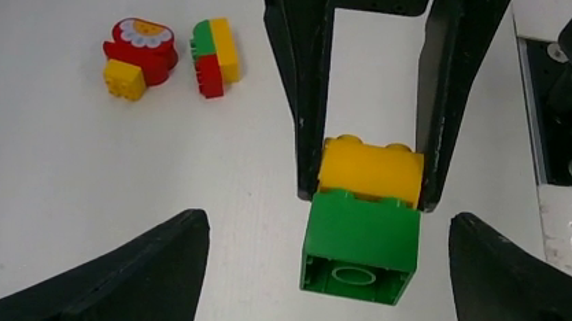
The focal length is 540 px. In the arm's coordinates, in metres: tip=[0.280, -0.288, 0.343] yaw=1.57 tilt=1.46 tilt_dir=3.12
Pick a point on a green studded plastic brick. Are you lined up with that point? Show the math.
Green studded plastic brick: at (360, 243)
Going straight down, the gripper lands at: (324, 223)
Gap right in the image ~ 0.010 m
Gap up in the image ~ -0.006 m
Image right, in the arm's axes = (cos(yaw), sin(yaw)) = (cos(1.57), sin(1.57)) = (0.001, 1.000)
Image up, in the arm's axes = (-sin(yaw), cos(yaw)) = (-1.000, 0.001)
Move = gap right * image right + gap up * image up = 0.010 * (0.001, 1.000) + (-0.006) * (-1.000, 0.001) = (0.006, 0.010) m
Goal = tip + move = (0.280, -0.288) + (0.006, 0.010) = (0.286, -0.278) m
Length of the move = sqrt(0.006**2 + 0.010**2) = 0.012 m
Lined up (within 0.02 m)? 0.012 < 0.02, so yes
